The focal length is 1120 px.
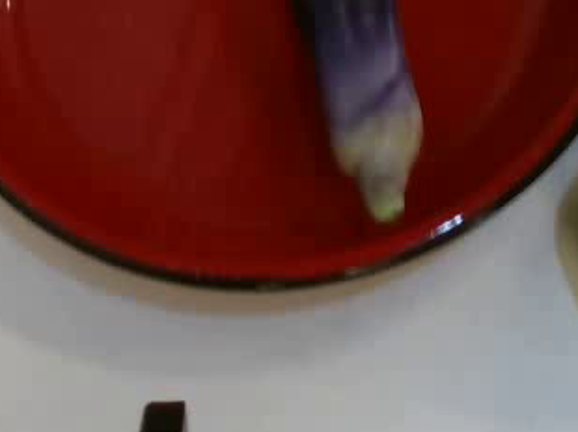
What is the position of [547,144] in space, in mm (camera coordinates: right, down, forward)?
(77, -21, 343)

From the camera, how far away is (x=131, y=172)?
1.262 feet

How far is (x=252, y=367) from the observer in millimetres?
368

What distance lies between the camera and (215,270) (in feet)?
1.13

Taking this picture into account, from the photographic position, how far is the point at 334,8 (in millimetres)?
366

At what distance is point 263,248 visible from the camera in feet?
1.21

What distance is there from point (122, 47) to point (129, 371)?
0.12 metres

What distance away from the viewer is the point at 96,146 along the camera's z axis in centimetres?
38.9

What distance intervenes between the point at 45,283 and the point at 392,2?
0.15m

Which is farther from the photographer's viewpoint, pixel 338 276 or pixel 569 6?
pixel 569 6

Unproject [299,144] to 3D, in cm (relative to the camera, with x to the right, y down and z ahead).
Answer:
(0.3, -2.5, 38.7)

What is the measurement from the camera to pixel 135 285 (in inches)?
14.90

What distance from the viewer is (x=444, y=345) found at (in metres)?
0.37

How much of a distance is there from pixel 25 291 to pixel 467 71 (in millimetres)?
168

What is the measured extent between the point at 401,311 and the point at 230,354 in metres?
0.06

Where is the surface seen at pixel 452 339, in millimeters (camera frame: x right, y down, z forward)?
(53, 40, 368)

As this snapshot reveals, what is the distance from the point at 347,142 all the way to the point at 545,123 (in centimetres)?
6.0

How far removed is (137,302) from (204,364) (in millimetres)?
31

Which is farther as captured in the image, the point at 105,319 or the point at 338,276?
the point at 105,319

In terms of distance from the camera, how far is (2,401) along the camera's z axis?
37.0 cm

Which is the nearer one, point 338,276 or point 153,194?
point 338,276
